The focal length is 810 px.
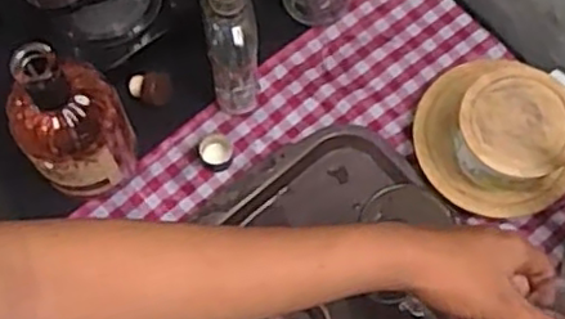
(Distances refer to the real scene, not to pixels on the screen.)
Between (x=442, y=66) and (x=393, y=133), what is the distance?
0.294 ft

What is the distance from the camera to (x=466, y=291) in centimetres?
51.8

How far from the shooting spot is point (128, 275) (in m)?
0.439

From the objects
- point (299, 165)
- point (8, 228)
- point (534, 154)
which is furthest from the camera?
point (299, 165)

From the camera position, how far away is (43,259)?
415mm

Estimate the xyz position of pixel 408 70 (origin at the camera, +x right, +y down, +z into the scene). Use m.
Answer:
(0.129, -0.092, 0.835)

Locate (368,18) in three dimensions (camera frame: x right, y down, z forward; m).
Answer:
(0.091, -0.149, 0.861)

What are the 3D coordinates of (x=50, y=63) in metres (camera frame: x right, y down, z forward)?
(-0.175, -0.072, 0.610)

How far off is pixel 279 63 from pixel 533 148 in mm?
275

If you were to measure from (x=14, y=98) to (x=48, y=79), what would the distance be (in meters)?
0.069

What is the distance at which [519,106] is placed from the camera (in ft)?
2.326

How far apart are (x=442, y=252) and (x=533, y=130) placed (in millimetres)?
236

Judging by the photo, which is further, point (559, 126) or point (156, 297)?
point (559, 126)

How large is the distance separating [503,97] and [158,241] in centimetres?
38.2

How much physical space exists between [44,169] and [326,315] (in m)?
0.283

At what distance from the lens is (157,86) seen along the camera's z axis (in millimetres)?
798

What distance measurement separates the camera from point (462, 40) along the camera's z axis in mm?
846

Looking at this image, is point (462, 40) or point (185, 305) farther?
point (462, 40)

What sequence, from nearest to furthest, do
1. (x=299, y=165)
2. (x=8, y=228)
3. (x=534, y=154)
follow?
(x=8, y=228)
(x=534, y=154)
(x=299, y=165)

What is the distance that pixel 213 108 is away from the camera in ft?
2.664

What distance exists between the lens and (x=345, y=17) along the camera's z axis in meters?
0.857

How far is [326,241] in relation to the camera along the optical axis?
49.6cm

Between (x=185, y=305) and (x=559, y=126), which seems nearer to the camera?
(x=185, y=305)
